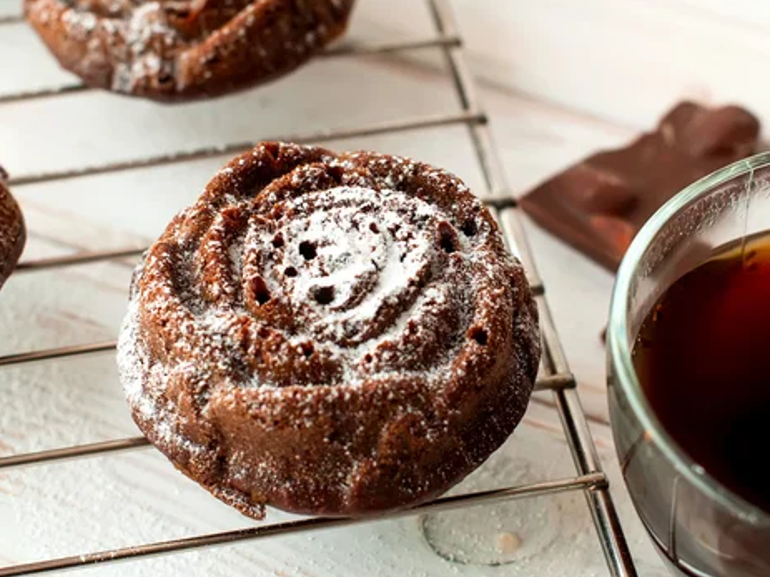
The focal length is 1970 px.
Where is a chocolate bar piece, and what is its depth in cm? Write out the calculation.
Location: (639, 178)
Edge pixels: (547, 230), (752, 115)
Span in the image = sqrt((752 - 547)^2 + (230 - 115)^2) = 235 px
True span: about 4.8 cm
Distance from the camera = focal length * true span / span in the image = 1970 * 4.8 / 235 = 40.2 cm
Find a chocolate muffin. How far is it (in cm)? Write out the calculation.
Location: (328, 333)
Edge pixels: (118, 350), (534, 320)
Span in the image = sqrt((534 - 118)^2 + (350 - 320)^2) = 417 px
True span: about 7.1 cm
Distance from the camera = focal length * true span / span in the image = 1970 * 7.1 / 417 = 33.5 cm
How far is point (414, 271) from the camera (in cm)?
33.9
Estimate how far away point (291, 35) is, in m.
0.400
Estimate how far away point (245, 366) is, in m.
0.332
